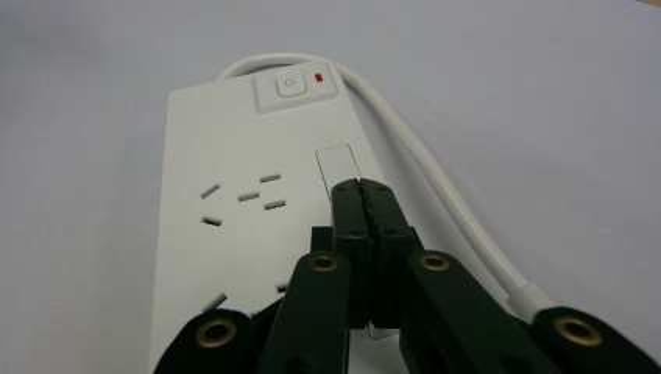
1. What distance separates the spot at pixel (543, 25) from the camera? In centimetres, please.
21.7 cm
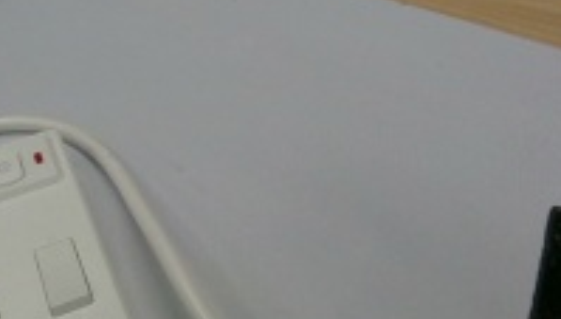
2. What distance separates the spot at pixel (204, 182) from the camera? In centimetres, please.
25.9 cm
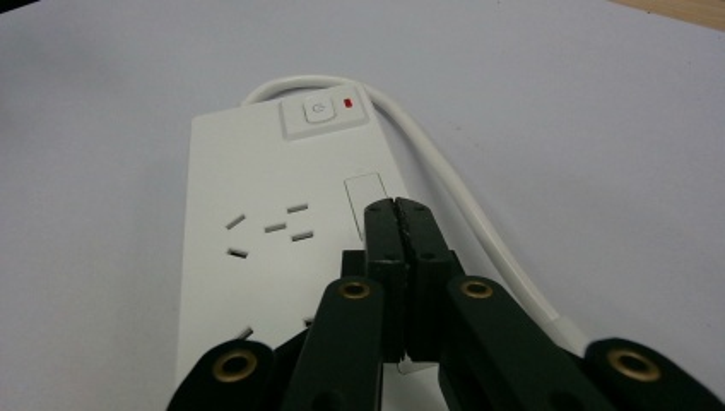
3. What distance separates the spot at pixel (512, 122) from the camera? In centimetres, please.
19.1 cm
